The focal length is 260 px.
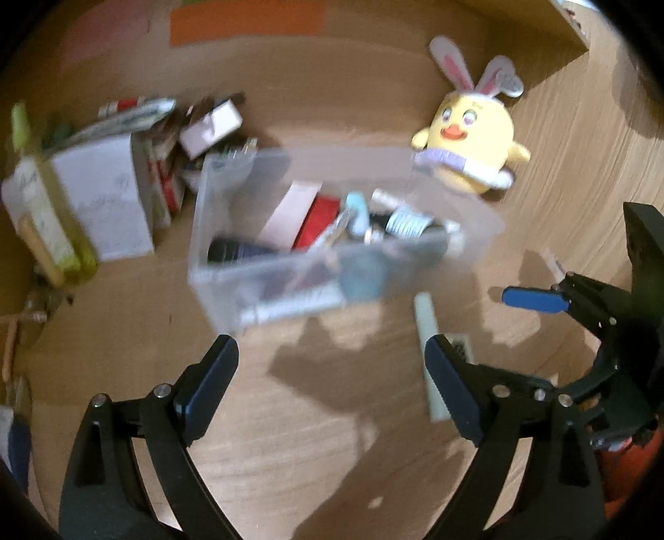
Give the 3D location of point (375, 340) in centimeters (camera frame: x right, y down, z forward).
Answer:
(3.4, 5.5, 19.5)

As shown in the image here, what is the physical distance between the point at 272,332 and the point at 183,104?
1.049ft

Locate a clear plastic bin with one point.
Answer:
(233, 287)

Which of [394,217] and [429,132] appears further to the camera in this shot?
[429,132]

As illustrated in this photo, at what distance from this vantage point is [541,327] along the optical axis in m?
0.213

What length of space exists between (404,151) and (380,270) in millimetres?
190

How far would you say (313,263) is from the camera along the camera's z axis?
15.0 cm

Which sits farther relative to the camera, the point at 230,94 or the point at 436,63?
the point at 436,63

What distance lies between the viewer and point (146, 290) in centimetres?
19.8

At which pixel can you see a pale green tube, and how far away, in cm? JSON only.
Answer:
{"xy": [428, 324], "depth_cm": 19.2}

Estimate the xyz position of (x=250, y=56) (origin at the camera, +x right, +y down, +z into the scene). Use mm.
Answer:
(-109, -282, 237)

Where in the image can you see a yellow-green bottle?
[50, 216]

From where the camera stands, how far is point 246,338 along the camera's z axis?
18.4 cm

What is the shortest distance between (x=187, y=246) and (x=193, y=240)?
12.6 centimetres

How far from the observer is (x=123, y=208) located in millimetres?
185

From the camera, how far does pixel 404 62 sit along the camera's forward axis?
0.977ft

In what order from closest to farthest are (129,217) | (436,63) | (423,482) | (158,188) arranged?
(423,482), (129,217), (158,188), (436,63)

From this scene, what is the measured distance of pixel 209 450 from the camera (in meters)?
0.122

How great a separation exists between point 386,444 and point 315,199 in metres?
0.232

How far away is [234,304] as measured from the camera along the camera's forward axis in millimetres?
154
